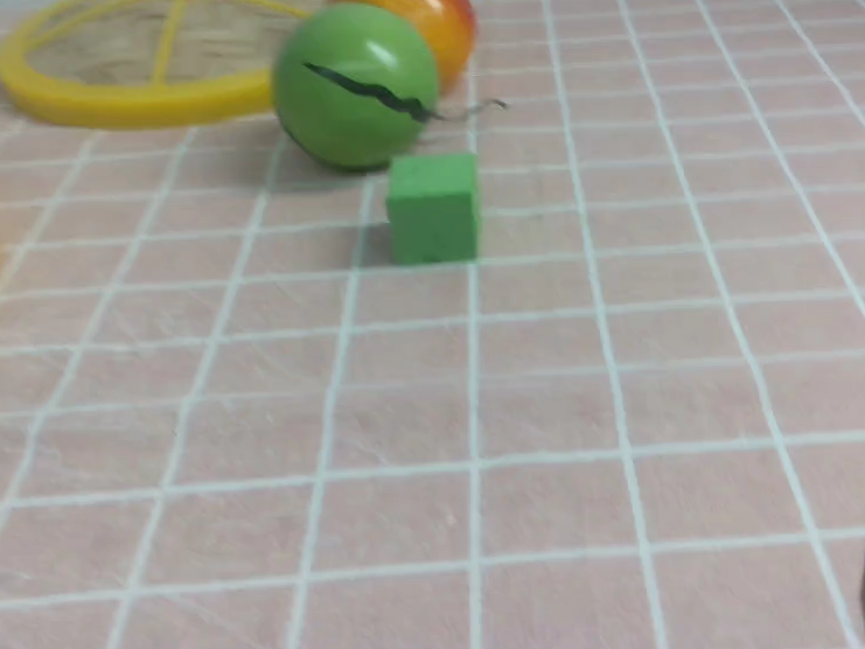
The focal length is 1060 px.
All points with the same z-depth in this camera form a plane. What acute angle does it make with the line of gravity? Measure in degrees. 36 degrees.
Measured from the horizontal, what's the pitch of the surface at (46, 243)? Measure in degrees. 0 degrees.
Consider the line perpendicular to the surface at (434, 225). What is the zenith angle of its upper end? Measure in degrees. 85 degrees.
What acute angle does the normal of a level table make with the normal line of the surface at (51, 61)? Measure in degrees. 13 degrees.
